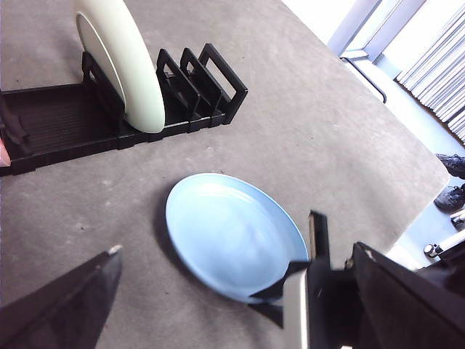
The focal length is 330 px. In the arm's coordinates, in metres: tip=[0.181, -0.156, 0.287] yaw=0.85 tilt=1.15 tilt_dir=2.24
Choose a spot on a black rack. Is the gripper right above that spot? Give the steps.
Black rack: pixel (58, 123)
Going straight down, the gripper lands: below the picture
Offset right in the picture: about -0.160 m
Offset up in the picture: about 0.283 m
Picture right, in the arm's axes = (cos(yaw), sin(yaw)) = (cos(0.85), sin(0.85)) = (0.660, 0.751)
Picture up, in the arm's axes = (-sin(yaw), cos(yaw)) = (-0.751, 0.660)
Move = offset right * picture right + offset up * picture up = -0.160 * (0.660, 0.751) + 0.283 * (-0.751, 0.660) = (-0.318, 0.067) m
Goal = tip + move = (0.181, -0.156) + (-0.318, 0.067) = (-0.137, -0.089) m
Length of the move = sqrt((-0.318)^2 + 0.067^2) = 0.325 m
Lined up (within 0.02 m)? 0.325 >= 0.02, so no
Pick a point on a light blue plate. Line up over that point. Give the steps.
Light blue plate: pixel (224, 233)
Going straight down, the gripper lands: below the picture
Offset right in the picture: about 0.082 m
Offset up in the picture: about 0.187 m
Picture right, in the arm's axes = (cos(yaw), sin(yaw)) = (cos(0.85), sin(0.85)) = (0.660, 0.751)
Picture up, in the arm's axes = (-sin(yaw), cos(yaw)) = (-0.751, 0.660)
Move = offset right * picture right + offset up * picture up = 0.082 * (0.660, 0.751) + 0.187 * (-0.751, 0.660) = (-0.086, 0.185) m
Goal = tip + move = (0.181, -0.156) + (-0.086, 0.185) = (0.095, 0.029) m
Length of the move = sqrt((-0.086)^2 + 0.185^2) = 0.204 m
Already lined up (within 0.02 m)? 0.204 >= 0.02, so no
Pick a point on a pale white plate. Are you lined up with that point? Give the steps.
Pale white plate: pixel (124, 66)
Going straight down, the gripper lands: below the picture
Offset right in the picture: about -0.086 m
Offset up in the picture: about 0.253 m
Picture right, in the arm's axes = (cos(yaw), sin(yaw)) = (cos(0.85), sin(0.85)) = (0.660, 0.751)
Picture up, in the arm's axes = (-sin(yaw), cos(yaw)) = (-0.751, 0.660)
Move = offset right * picture right + offset up * picture up = -0.086 * (0.660, 0.751) + 0.253 * (-0.751, 0.660) = (-0.247, 0.102) m
Goal = tip + move = (0.181, -0.156) + (-0.247, 0.102) = (-0.066, -0.054) m
Length of the move = sqrt((-0.247)^2 + 0.102^2) = 0.267 m
Lined up (within 0.02 m)? 0.267 >= 0.02, so no
